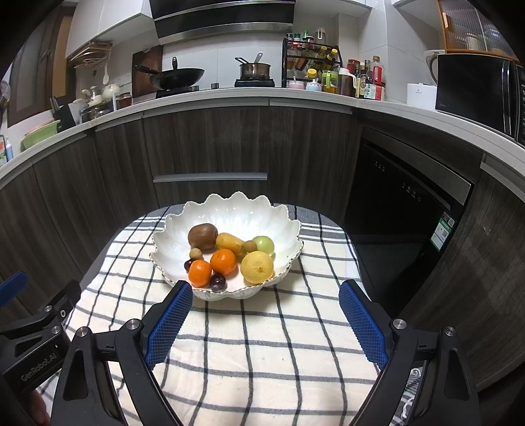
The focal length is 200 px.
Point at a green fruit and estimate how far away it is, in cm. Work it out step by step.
Pixel: (265, 244)
Edge pixels: (252, 239), (274, 248)
Size in the image = sqrt((274 - 252)^2 + (248 - 239)^2) = 24 px
True size ≈ 4.3 cm
Distance from the camera = focal length * true size / size in the image = 200 * 4.3 / 24 = 35.8 cm
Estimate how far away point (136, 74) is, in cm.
93.9
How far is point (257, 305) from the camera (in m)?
0.313
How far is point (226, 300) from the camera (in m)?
0.318
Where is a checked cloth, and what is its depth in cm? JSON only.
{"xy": [276, 357], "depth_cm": 23.7}
